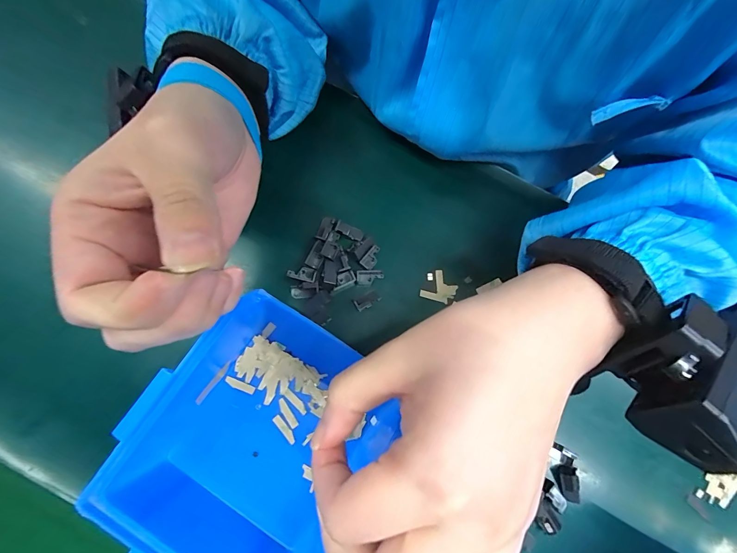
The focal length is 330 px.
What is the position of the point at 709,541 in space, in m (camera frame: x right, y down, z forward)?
(0.243, 0.188, 0.232)

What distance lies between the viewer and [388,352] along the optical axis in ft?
0.45

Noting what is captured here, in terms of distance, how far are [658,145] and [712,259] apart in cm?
9.8

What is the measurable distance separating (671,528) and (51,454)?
0.43 m

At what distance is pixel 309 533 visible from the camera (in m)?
0.21

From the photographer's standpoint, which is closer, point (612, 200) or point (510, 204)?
point (612, 200)

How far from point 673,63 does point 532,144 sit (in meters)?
0.08

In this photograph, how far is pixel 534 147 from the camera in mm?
239

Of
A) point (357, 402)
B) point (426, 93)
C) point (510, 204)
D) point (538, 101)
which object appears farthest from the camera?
point (510, 204)

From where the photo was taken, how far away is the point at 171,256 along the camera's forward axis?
10.7 cm

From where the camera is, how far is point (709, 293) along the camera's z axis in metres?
0.16

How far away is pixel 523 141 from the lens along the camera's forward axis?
233mm

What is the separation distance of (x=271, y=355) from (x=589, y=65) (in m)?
0.26

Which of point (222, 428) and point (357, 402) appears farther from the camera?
point (222, 428)

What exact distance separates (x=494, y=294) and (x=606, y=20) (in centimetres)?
14.6

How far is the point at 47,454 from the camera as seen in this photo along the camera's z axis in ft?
0.70

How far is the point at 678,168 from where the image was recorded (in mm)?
150

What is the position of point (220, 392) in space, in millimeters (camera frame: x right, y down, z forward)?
(-103, 81, 227)

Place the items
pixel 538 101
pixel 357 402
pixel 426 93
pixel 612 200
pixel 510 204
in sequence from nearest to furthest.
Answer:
1. pixel 357 402
2. pixel 612 200
3. pixel 538 101
4. pixel 426 93
5. pixel 510 204

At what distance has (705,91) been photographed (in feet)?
0.57

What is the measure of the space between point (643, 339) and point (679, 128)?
14.3cm

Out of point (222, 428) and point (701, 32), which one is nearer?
point (701, 32)

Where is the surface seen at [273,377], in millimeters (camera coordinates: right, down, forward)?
(-67, 72, 232)
